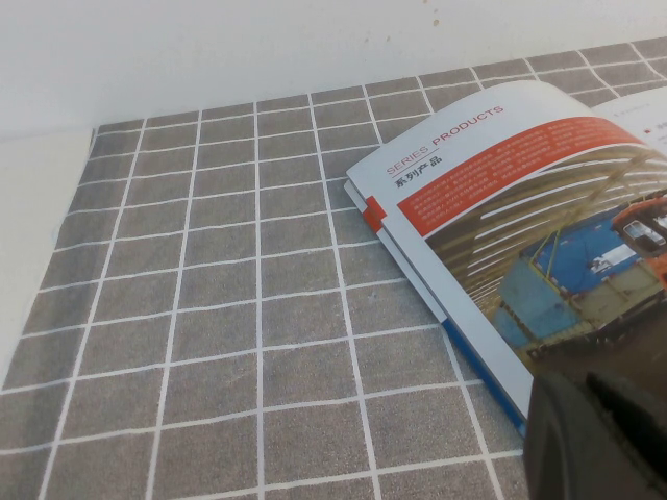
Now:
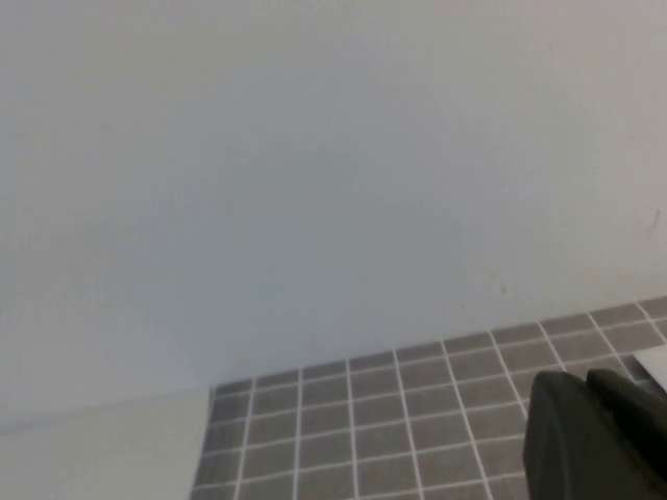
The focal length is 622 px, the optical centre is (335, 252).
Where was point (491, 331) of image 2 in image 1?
[418, 77]
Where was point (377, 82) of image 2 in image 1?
out of view
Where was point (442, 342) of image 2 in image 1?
[363, 86]
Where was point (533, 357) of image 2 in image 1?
[461, 98]
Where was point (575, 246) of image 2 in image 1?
out of view
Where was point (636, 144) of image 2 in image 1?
out of view
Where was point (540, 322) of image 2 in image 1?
[472, 67]
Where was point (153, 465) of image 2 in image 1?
[20, 195]
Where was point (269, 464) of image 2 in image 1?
[158, 192]
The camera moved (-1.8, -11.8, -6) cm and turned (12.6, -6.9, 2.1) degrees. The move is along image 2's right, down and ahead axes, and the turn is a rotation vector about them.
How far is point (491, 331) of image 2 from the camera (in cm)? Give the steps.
In image 1: (418, 77)
Lens distortion: small
Without the rotation = (418, 77) rotated by (-12.6, 6.9, -2.1) degrees = (488, 212)
Shift in y = 212 − 331 = -119 px
Pixels from centre = 212 − 252 = -40 px
Depth = (focal length × move down − pixels from centre × move ahead) / shift = (622 × (-11.8) − (-40) × (-6)) / (-119) = (-7339.6 − 240) / (-119) = -7579.6 / (-119) = 63.7 cm
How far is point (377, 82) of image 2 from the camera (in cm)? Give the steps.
In image 1: out of view, so can't triangulate
Estimated depth ≈ 51.7 cm
